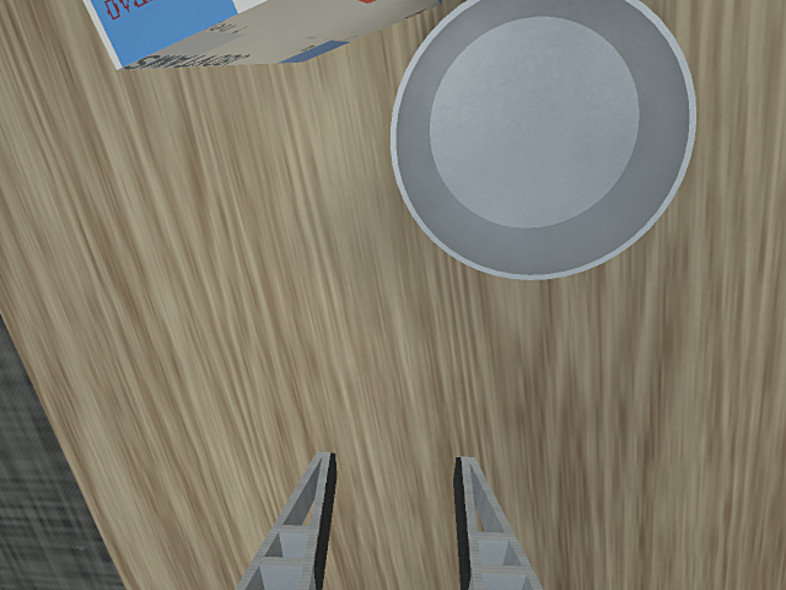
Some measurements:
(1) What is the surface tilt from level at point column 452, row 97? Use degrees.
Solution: 0
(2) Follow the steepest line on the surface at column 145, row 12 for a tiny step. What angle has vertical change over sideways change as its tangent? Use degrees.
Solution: 0
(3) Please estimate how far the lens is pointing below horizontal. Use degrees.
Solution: 65
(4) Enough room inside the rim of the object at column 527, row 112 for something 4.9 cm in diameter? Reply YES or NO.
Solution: YES
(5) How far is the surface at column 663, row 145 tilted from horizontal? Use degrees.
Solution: 77
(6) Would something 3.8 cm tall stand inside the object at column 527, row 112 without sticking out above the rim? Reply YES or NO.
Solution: NO
